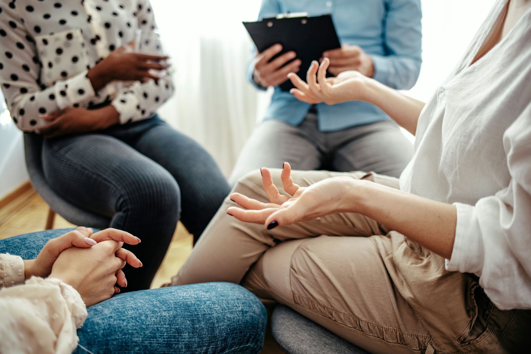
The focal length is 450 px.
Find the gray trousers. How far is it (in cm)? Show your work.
Location: (324, 147)
Edge pixels: (241, 150), (412, 147)
Size in the image = sqrt((412 - 241)^2 + (150 - 147)^2) = 171 px
Actual size: about 47.6 cm
Distance = focal length * actual size / size in the image = 450 * 47.6 / 171 = 125.3 cm
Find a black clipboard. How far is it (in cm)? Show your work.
Location: (296, 39)
Edge pixels: (247, 31), (340, 43)
Size in the image = sqrt((340 - 247)^2 + (43 - 31)^2) = 94 px
Actual size: about 23.2 cm
Distance = focal length * actual size / size in the image = 450 * 23.2 / 94 = 111.1 cm
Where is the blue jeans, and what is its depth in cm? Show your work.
Location: (138, 184)
Edge pixels: (42, 146), (214, 213)
Size in the image = sqrt((214 - 42)^2 + (213 - 146)^2) = 185 px
Actual size: about 43.3 cm
Distance = focal length * actual size / size in the image = 450 * 43.3 / 185 = 105.3 cm
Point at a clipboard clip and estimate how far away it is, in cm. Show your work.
Location: (292, 15)
Edge pixels: (275, 17), (309, 13)
Size in the image = sqrt((309 - 275)^2 + (17 - 13)^2) = 34 px
Actual size: about 8.5 cm
Distance = focal length * actual size / size in the image = 450 * 8.5 / 34 = 112.5 cm
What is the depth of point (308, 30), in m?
1.092
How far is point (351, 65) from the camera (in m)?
1.199
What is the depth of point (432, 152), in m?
0.802
